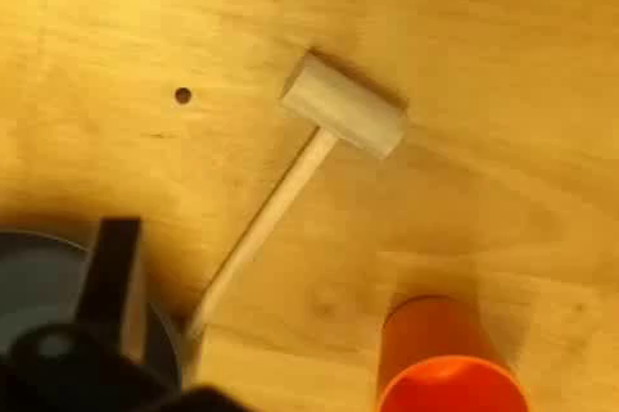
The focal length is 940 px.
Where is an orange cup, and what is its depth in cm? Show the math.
Pixel: (453, 410)
Opposite edges: (377, 373), (517, 380)
Span in pixels = sqrt((517 - 377)**2 + (380 - 373)**2) = 140 px
True span ~ 7.7 cm
Depth = focal length * true span / span in pixels = 940 * 7.7 / 140 = 51.7 cm
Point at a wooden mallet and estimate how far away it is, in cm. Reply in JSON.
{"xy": [351, 112], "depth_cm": 47.4}
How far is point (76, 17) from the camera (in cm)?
49.8
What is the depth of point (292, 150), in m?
0.51
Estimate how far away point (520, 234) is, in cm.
51.9
